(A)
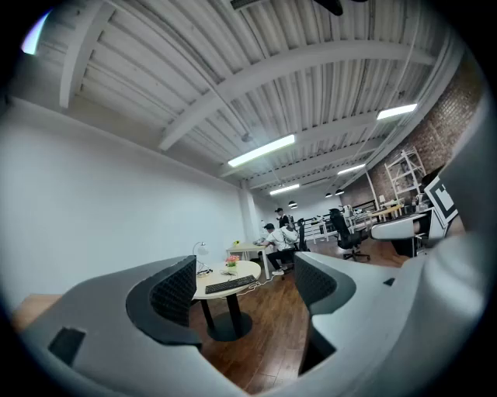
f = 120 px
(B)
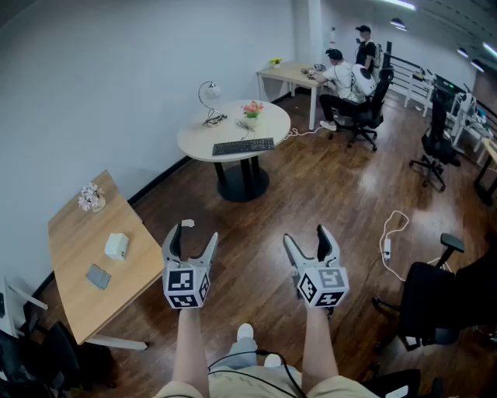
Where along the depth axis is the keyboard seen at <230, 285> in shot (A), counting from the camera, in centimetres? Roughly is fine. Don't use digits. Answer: Eighty-five centimetres
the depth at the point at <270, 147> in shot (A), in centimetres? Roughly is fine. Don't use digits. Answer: One hundred seventy-seven centimetres
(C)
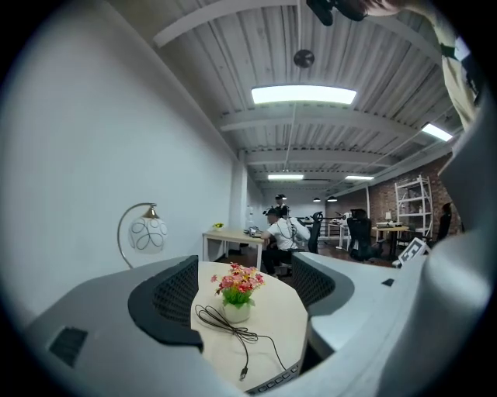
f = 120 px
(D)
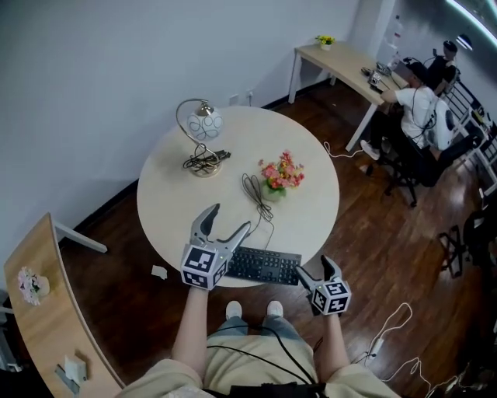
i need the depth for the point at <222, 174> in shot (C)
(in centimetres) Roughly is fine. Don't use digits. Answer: Two hundred fifty-three centimetres
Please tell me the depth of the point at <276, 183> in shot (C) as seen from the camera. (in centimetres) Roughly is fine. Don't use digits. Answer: Five hundred fifty-two centimetres
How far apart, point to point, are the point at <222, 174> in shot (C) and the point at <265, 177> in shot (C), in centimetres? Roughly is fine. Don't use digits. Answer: Three hundred twelve centimetres
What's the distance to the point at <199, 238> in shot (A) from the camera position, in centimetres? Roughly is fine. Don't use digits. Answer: Two hundred thirteen centimetres
